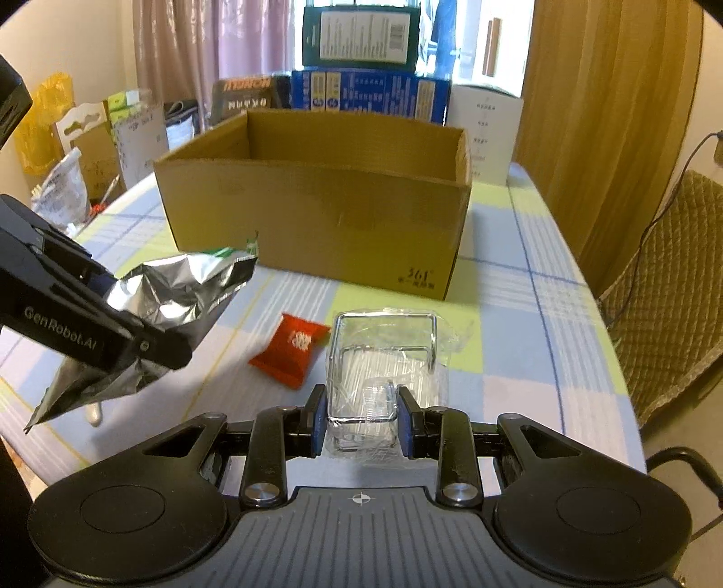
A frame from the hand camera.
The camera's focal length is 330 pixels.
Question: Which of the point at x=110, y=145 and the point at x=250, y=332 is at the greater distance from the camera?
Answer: The point at x=110, y=145.

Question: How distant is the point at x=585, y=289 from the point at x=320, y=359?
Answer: Approx. 35.0 cm.

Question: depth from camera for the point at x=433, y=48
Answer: Approx. 148.2 cm.

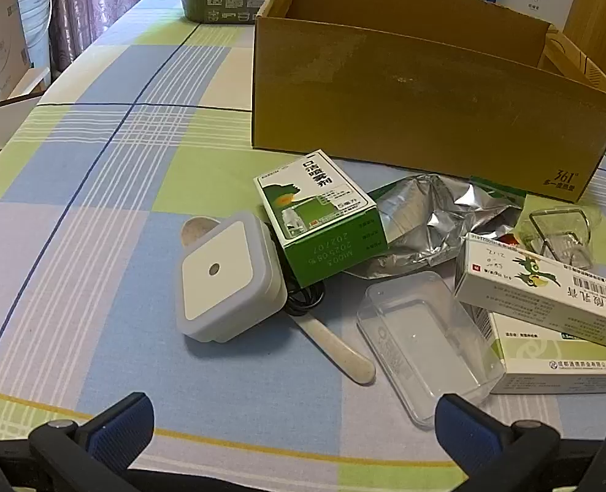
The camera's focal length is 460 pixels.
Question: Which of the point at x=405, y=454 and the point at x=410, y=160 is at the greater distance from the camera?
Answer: The point at x=410, y=160.

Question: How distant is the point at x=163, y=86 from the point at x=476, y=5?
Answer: Approx. 38.3 cm.

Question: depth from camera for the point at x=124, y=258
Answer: Approx. 31.2 cm.

